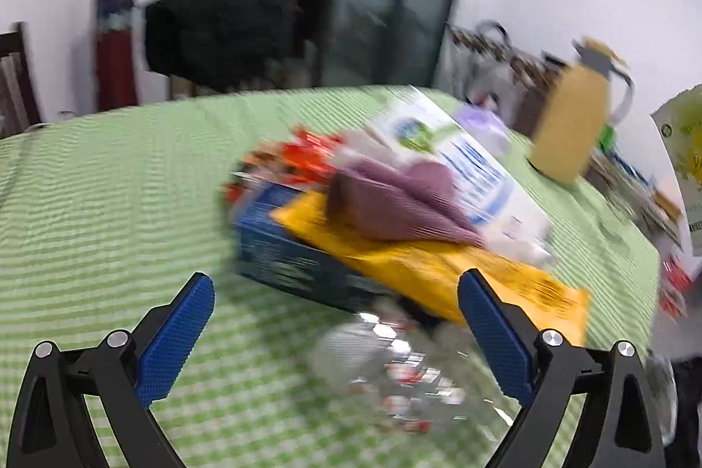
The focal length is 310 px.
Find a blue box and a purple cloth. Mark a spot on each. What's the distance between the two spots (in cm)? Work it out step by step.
Blue box: pixel (274, 257), depth: about 22.2 cm
Purple cloth: pixel (387, 203), depth: about 17.6 cm
Gap across the image: about 8.7 cm
Depth gap = 22.2 - 17.6 = 4.6 cm
Total distance = sqrt(gap across the image^2 + depth gap^2) = sqrt(8.7^2 + 4.6^2) = 9.8 cm
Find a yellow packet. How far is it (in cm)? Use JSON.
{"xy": [423, 271], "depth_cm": 16.4}
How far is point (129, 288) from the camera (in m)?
0.208
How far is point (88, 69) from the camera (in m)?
1.142
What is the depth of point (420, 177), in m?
0.183
